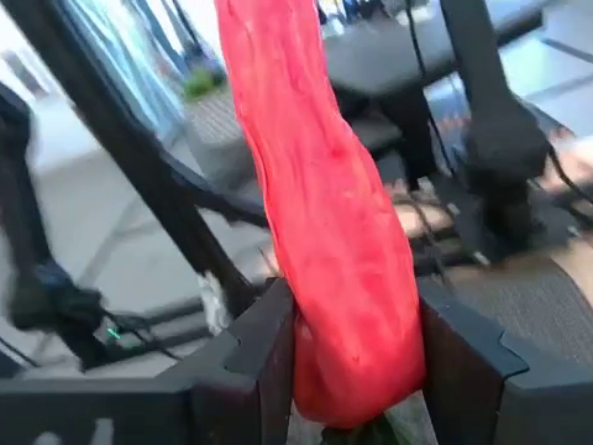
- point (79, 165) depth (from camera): 500.6 cm
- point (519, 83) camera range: 259.4 cm
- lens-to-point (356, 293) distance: 8.7 cm
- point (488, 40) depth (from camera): 39.1 cm
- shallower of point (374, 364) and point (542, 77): point (374, 364)
